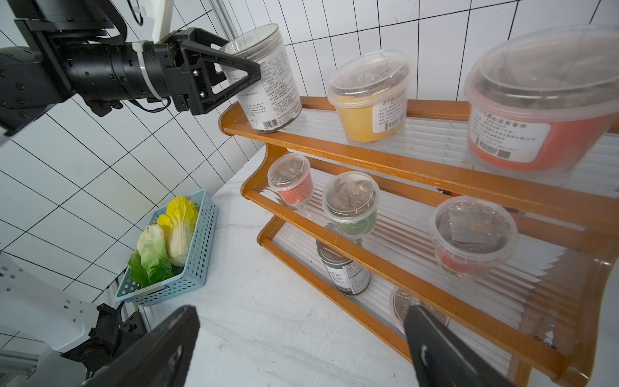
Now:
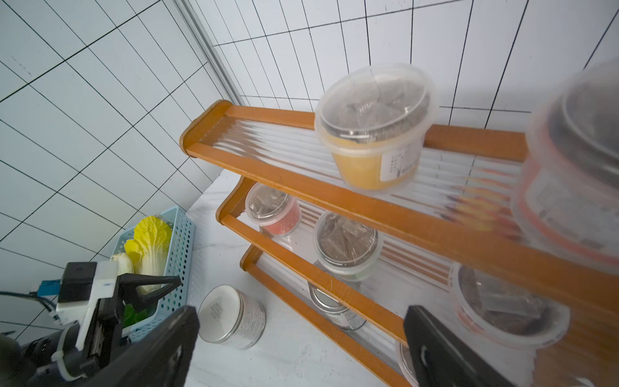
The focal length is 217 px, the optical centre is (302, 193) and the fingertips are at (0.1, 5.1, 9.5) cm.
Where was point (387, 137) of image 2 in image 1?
[374, 92]
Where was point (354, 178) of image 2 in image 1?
[354, 131]
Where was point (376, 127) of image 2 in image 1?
[367, 85]
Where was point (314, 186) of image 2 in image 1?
[324, 145]
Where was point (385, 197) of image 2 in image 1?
[377, 148]
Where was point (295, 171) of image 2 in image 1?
[310, 137]
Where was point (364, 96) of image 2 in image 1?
[363, 70]
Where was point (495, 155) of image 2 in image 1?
[463, 118]
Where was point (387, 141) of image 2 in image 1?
[375, 94]
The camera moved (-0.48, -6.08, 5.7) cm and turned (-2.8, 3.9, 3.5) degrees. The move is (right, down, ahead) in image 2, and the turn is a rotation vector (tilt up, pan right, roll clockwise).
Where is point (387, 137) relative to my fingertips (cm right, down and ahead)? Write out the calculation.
In image 1: (374, 92)
Lens distortion: small, but non-square pixels can throw off triangulation
Estimated depth: about 12.3 cm
Right of the camera: about 4.8 cm
Down from the camera: about -3.0 cm
From the fingertips = (right, down, depth) - fingertips = (4.8, -3.0, 12.3) - (0.1, 5.1, 9.5) = (4.7, -8.1, 2.8) cm
If I closed now, would that point be between the fingertips? no
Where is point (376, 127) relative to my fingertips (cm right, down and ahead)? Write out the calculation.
In image 1: (367, 85)
Lens distortion: small, but non-square pixels can throw off triangulation
Estimated depth: about 12.3 cm
Right of the camera: about 4.2 cm
Down from the camera: about -3.5 cm
From the fingertips = (right, down, depth) - fingertips = (4.2, -3.5, 12.3) - (0.1, 5.1, 9.5) = (4.1, -8.6, 2.8) cm
If I closed now, would that point be between the fingertips? no
